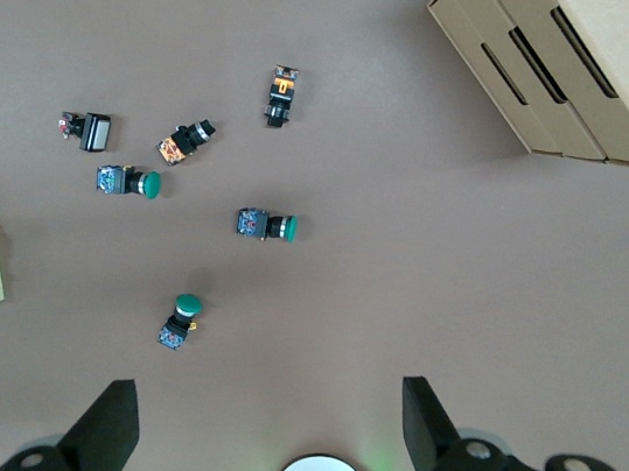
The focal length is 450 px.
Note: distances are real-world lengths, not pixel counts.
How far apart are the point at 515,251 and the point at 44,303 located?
27.44 inches

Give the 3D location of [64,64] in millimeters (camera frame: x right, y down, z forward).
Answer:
(-336, -230, 585)

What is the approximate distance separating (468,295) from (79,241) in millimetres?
571

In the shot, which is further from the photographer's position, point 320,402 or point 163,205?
point 320,402

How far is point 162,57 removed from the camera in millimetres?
583

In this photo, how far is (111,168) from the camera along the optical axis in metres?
0.593

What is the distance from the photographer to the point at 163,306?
0.669m

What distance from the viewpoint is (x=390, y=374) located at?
2.284 ft

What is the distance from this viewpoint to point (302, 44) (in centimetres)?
58.0

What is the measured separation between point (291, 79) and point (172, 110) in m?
0.170

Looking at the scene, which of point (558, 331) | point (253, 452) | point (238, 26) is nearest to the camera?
point (238, 26)

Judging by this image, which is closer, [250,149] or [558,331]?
[250,149]

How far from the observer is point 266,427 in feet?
2.357

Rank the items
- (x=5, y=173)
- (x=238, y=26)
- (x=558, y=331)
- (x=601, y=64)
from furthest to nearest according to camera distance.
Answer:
(x=558, y=331)
(x=5, y=173)
(x=238, y=26)
(x=601, y=64)

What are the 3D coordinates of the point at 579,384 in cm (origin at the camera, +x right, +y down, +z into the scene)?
(40.1, 22.5, 69.9)

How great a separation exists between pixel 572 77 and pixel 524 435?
22.22 inches

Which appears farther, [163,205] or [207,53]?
[163,205]

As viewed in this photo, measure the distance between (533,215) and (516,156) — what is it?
8.7cm

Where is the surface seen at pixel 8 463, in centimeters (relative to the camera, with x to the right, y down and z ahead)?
(-7.1, 5.3, 10.3)

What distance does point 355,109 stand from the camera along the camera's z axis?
601 mm

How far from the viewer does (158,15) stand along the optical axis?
571mm

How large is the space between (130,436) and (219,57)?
536 millimetres

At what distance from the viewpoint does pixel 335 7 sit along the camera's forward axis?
1.867 ft
